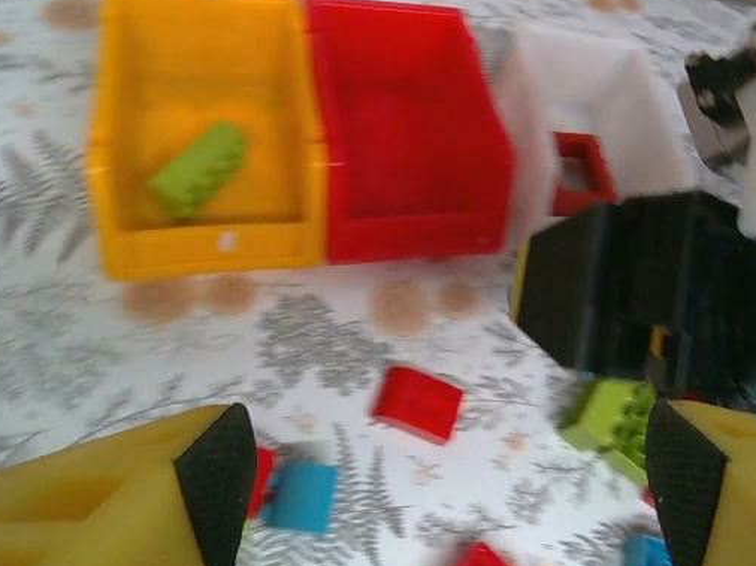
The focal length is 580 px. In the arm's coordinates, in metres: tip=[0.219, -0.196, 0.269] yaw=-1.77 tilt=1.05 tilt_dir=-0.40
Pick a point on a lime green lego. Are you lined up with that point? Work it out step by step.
Lime green lego: pixel (209, 163)
Spot straight below the gripper: (295, 534)
Error right in the picture ≈ -0.076 m
Error up in the picture ≈ 0.202 m
Picture right, in the arm's axes = (cos(yaw), sin(yaw)) = (cos(-1.77), sin(-1.77)) = (-0.198, -0.980)
Picture up, in the arm's axes = (-sin(yaw), cos(yaw)) = (0.980, -0.198)
Move = error right × picture right + error up × picture up = -0.076 × (-0.198, -0.980) + 0.202 × (0.980, -0.198) = (0.213, 0.034) m
New position = tip + move = (0.219, -0.196) + (0.213, 0.034) = (0.432, -0.162) m
Distance to move = √(0.213² + 0.034²) = 0.216 m
Lined up (within 0.02 m)? 0.216 ≥ 0.02, so no
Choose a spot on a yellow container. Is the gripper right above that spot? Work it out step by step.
Yellow container: pixel (191, 58)
Spot straight below the gripper: (295, 534)
Error right in the picture ≈ -0.107 m
Error up in the picture ≈ 0.296 m
Picture right, in the arm's axes = (cos(yaw), sin(yaw)) = (cos(-1.77), sin(-1.77)) = (-0.198, -0.980)
Picture up, in the arm's axes = (-sin(yaw), cos(yaw)) = (0.980, -0.198)
Move = error right × picture right + error up × picture up = -0.107 × (-0.198, -0.980) + 0.296 × (0.980, -0.198) = (0.311, 0.046) m
New position = tip + move = (0.219, -0.196) + (0.311, 0.046) = (0.530, -0.150) m
Distance to move = √(0.311² + 0.046²) = 0.314 m
Lined up (within 0.02 m)? 0.314 ≥ 0.02, so no
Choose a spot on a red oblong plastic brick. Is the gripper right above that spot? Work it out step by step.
Red oblong plastic brick: pixel (419, 402)
Spot straight below the gripper: (295, 534)
Error right in the picture ≈ 0.063 m
Error up in the picture ≈ 0.070 m
Picture right, in the arm's axes = (cos(yaw), sin(yaw)) = (cos(-1.77), sin(-1.77)) = (-0.198, -0.980)
Picture up, in the arm's axes = (-sin(yaw), cos(yaw)) = (0.980, -0.198)
Move = error right × picture right + error up × picture up = 0.063 × (-0.198, -0.980) + 0.070 × (0.980, -0.198) = (0.056, -0.076) m
New position = tip + move = (0.219, -0.196) + (0.056, -0.076) = (0.275, -0.272) m
Distance to move = √(0.056² + (-0.076)²) = 0.094 m
Lined up (within 0.02 m)? 0.094 ≥ 0.02, so no
